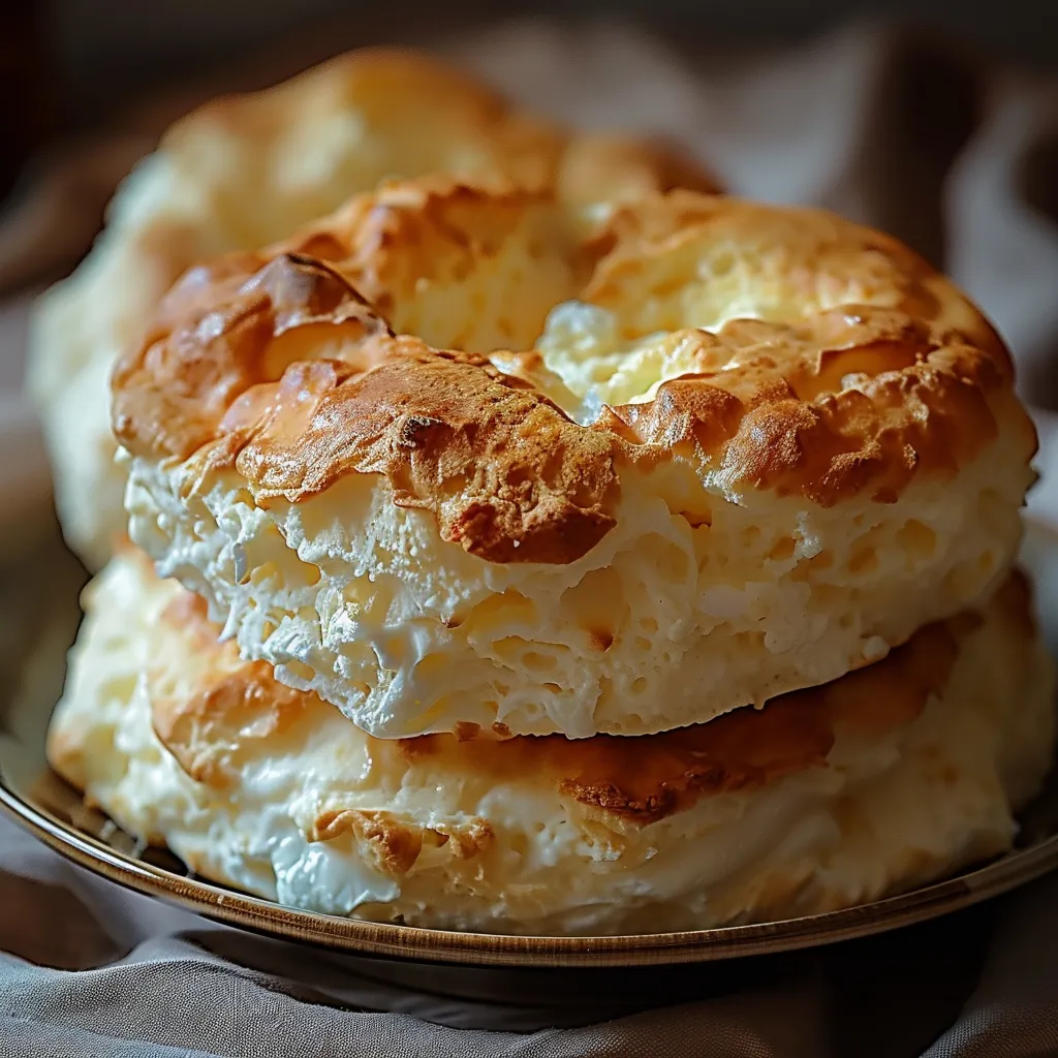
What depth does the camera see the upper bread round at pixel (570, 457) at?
Around 9.4 inches.
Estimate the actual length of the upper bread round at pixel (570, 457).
It's about 4.1 inches long.
